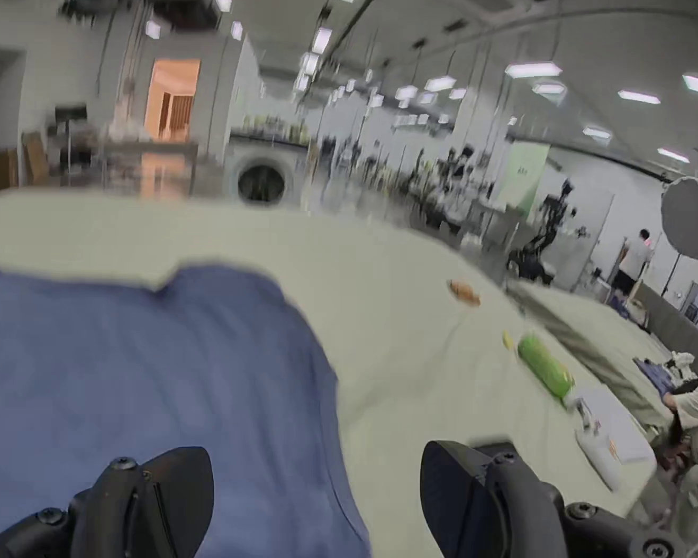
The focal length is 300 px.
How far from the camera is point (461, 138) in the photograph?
637.7 centimetres

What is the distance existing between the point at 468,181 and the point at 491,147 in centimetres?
262.2

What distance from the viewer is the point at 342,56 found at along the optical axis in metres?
6.880

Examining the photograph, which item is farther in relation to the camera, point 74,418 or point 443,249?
point 443,249

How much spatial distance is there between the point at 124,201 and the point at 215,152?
6133 mm

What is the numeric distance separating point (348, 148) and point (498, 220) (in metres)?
4.399

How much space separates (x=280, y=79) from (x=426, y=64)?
158.02 inches

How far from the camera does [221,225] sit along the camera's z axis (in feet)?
2.587

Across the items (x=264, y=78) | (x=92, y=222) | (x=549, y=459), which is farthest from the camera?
(x=264, y=78)

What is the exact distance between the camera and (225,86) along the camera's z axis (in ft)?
17.677

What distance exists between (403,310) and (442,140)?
877.1cm

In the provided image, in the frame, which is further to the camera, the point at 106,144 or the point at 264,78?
the point at 264,78

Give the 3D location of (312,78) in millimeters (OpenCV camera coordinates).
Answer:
(-850, -5441, 6968)

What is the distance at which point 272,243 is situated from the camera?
0.740m

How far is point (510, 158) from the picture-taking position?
5.087m

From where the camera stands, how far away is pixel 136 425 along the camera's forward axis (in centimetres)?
22.3

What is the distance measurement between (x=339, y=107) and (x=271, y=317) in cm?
836.8

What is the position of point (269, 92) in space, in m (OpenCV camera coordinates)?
(-1.984, -5.047, 6.947)

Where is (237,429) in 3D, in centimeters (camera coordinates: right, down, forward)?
(-11.0, 15.0, 26.1)

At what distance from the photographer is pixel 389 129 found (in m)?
7.716

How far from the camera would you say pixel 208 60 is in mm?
5010

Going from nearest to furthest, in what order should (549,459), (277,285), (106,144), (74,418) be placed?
1. (74,418)
2. (549,459)
3. (277,285)
4. (106,144)

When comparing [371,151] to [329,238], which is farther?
[371,151]
